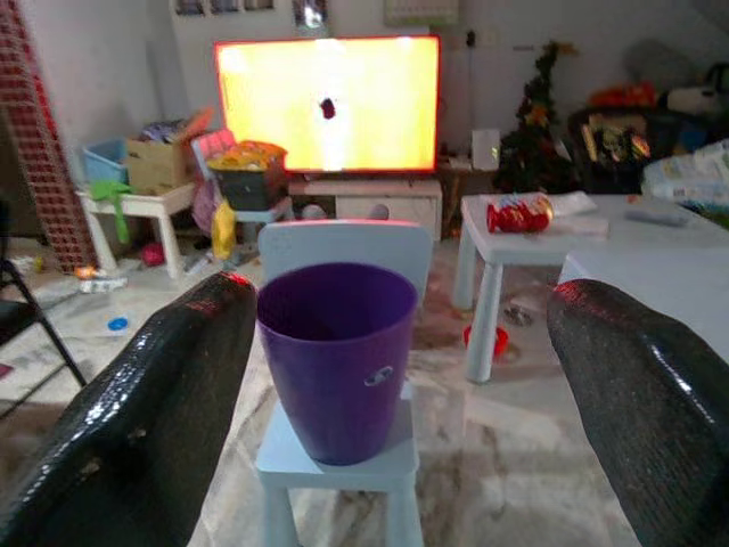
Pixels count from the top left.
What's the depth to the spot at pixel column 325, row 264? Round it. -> Estimated at 88 cm.
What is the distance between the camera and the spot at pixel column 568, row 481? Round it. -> Somewhere near 110 cm.
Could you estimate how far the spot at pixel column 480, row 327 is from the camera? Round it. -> I'd estimate 136 cm.
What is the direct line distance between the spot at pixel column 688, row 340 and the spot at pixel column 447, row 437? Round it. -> About 126 cm apart.
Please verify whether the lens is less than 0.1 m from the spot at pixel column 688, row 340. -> yes
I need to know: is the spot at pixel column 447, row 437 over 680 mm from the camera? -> yes
